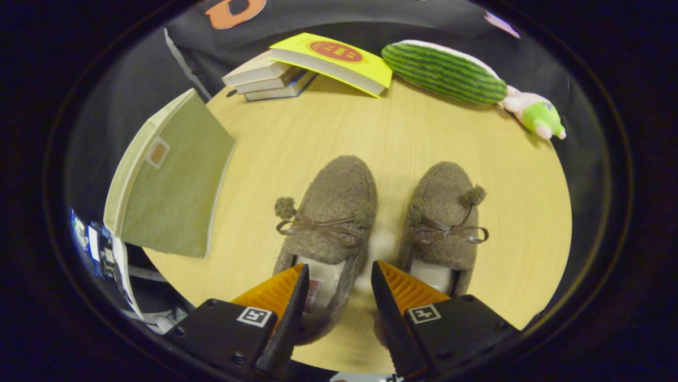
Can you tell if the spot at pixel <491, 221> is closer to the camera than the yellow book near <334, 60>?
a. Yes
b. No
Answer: a
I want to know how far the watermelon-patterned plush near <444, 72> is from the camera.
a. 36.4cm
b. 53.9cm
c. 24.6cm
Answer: c
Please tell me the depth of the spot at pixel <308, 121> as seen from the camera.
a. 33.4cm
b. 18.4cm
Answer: a
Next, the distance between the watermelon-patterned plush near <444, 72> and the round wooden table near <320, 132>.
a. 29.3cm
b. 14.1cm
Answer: a
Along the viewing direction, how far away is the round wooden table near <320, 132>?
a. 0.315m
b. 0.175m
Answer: a
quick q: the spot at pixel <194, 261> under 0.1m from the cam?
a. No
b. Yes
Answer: a
